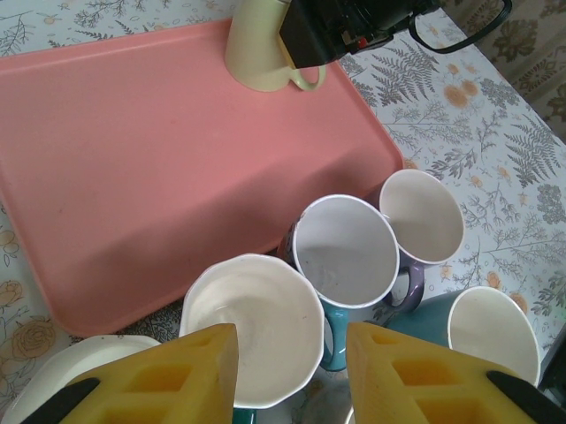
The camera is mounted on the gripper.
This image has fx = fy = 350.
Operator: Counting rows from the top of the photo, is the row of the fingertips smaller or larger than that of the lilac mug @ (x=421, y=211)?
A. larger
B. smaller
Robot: A
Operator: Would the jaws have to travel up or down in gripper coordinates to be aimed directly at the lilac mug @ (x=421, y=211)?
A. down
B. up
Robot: A
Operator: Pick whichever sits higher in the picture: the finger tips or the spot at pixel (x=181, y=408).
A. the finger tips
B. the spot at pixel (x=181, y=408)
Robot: A
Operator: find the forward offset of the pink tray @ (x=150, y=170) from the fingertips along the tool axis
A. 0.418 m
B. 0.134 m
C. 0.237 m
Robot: C
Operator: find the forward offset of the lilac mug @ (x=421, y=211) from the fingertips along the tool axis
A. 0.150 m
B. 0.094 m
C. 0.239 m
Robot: C
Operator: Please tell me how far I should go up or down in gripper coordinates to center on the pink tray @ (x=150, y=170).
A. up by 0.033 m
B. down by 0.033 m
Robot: B
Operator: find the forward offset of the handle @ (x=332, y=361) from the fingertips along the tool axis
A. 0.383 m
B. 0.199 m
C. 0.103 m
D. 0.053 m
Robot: C
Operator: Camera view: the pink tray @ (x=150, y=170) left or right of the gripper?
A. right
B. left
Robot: B
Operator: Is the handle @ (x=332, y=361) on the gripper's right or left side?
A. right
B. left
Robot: A
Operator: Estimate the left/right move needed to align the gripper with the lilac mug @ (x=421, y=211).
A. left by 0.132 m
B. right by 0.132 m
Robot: B
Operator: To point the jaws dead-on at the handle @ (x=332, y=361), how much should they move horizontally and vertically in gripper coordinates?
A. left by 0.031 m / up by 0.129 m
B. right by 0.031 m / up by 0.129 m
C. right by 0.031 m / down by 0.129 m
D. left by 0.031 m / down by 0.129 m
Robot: C
